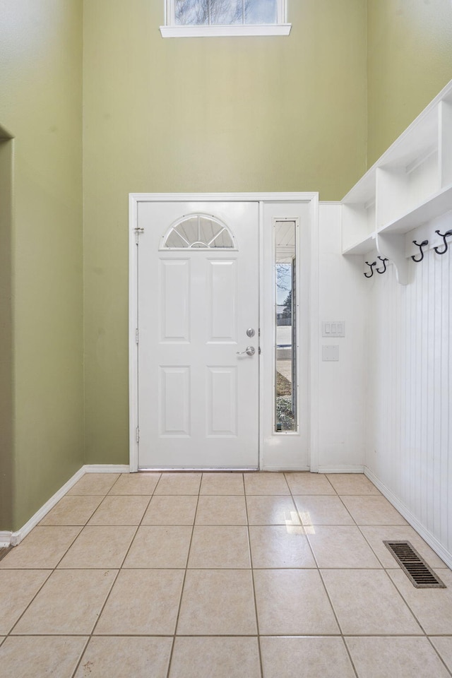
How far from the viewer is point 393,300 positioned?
238 cm

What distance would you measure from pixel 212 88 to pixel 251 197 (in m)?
0.86

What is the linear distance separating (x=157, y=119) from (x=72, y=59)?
67cm

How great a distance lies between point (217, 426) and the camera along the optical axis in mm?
2875

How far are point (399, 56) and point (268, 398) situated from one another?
2.37 m

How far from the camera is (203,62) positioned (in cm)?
279

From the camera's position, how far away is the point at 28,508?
2.08m

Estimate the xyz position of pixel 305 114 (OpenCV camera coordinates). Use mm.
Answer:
(592, -1671, 2801)

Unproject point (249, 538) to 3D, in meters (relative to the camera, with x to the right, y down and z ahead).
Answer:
(0.12, 1.04, 1.97)

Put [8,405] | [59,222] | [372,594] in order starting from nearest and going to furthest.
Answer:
[372,594] < [8,405] < [59,222]

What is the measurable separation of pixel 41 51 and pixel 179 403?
7.86 ft

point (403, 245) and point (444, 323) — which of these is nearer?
point (444, 323)

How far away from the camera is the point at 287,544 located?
1913 millimetres

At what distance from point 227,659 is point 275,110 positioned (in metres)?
3.20

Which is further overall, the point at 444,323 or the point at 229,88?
the point at 229,88

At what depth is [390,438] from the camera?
7.90 feet

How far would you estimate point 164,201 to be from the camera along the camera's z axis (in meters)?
2.81

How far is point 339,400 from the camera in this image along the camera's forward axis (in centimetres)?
283

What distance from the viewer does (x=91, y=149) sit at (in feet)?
9.25

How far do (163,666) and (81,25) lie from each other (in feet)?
12.5

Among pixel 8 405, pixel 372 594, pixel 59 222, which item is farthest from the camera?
pixel 59 222

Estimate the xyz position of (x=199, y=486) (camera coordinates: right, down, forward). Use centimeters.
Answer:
(-18, 102, 261)
